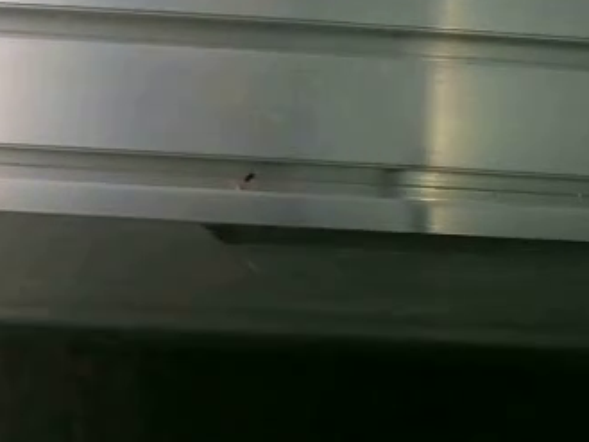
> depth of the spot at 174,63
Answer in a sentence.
The spot at 174,63 sits 0.204m from the camera.
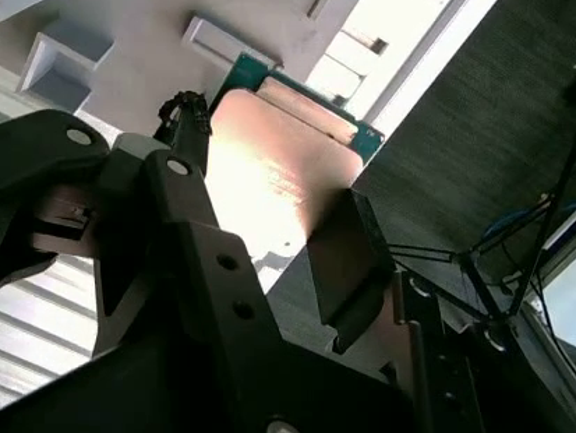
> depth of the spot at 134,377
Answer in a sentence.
The spot at 134,377 sits 0.071m from the camera.
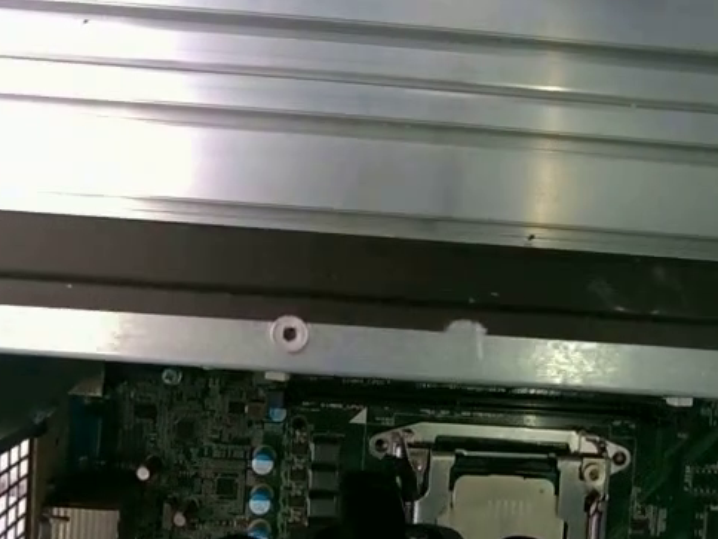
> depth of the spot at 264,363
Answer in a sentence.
The spot at 264,363 sits 0.076m from the camera.
